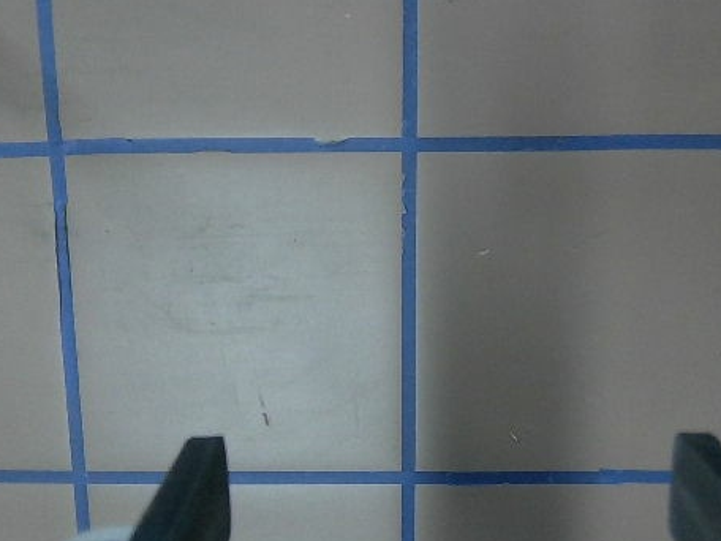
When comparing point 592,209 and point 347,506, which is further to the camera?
point 347,506

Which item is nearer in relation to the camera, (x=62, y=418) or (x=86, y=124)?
(x=86, y=124)

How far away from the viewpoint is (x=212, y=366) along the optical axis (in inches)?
20.74

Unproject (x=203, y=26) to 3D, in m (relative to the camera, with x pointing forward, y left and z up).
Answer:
(0.487, 0.102, 0.159)

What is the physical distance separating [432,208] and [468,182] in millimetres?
30

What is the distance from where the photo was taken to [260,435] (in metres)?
0.533

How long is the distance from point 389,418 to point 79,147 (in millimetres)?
281

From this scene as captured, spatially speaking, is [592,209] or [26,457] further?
[26,457]

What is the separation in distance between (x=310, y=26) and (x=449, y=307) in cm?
20.9

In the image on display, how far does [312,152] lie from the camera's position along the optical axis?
0.497 metres

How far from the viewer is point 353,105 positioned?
490mm

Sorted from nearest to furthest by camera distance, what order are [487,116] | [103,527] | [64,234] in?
[487,116], [64,234], [103,527]

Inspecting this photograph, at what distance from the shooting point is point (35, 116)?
504mm

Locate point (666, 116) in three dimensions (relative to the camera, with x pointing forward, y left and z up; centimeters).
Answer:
(47.9, -20.2, 10.2)

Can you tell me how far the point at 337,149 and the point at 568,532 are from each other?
0.320 m

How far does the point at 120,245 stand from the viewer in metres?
0.516

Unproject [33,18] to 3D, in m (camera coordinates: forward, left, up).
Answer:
(0.493, 0.213, 0.165)

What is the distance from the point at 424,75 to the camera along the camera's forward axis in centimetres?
48.4

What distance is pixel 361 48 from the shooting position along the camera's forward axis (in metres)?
0.483

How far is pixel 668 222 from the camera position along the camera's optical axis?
490mm

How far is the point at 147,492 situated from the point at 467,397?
242mm

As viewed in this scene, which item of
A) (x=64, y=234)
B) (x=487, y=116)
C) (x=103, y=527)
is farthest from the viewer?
(x=103, y=527)

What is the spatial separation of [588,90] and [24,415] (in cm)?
45.3
